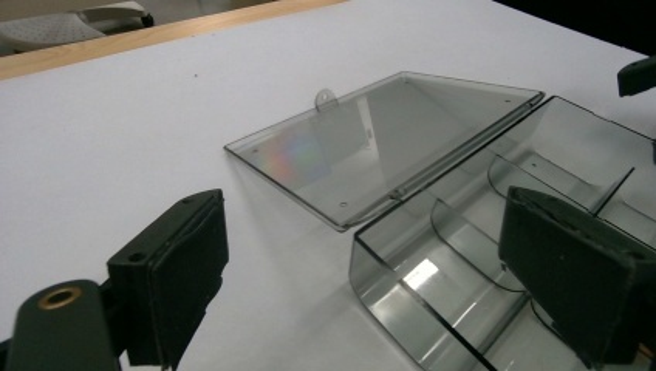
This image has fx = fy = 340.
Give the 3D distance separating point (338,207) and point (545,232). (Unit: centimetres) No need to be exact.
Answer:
They're about 13cm apart.
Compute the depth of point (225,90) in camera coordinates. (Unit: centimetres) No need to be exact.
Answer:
That's 28cm.
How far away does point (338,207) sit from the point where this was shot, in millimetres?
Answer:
Point (338,207) sits about 202mm away.
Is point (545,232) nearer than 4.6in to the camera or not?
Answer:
Yes
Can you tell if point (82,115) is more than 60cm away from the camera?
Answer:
No
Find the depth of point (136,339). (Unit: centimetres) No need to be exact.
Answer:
The depth is 6cm.
